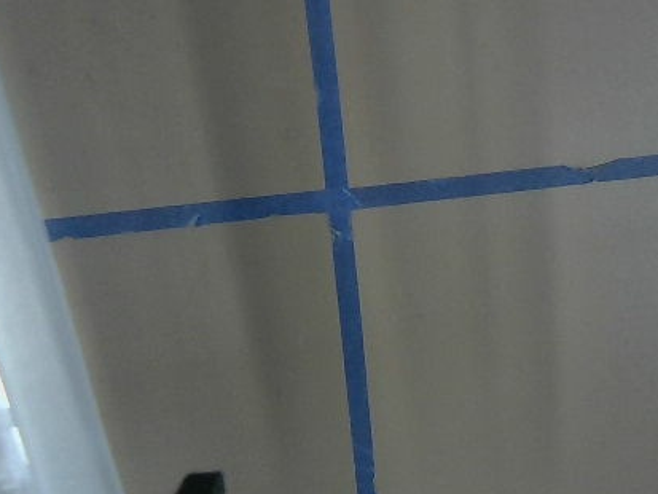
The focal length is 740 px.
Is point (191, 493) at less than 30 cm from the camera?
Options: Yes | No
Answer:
Yes
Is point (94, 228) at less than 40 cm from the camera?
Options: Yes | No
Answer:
Yes
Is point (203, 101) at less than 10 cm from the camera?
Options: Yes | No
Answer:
No
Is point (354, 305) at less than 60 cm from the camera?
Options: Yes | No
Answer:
Yes
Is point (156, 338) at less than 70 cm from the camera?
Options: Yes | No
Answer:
Yes
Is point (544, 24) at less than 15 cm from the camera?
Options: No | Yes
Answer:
No
